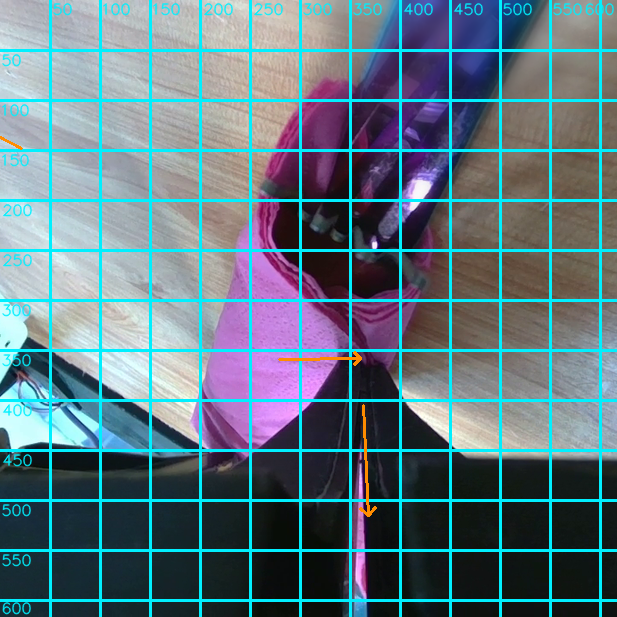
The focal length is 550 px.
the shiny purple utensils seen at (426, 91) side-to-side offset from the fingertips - 0.010 meters to the right
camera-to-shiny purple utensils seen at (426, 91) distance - 0.077 meters
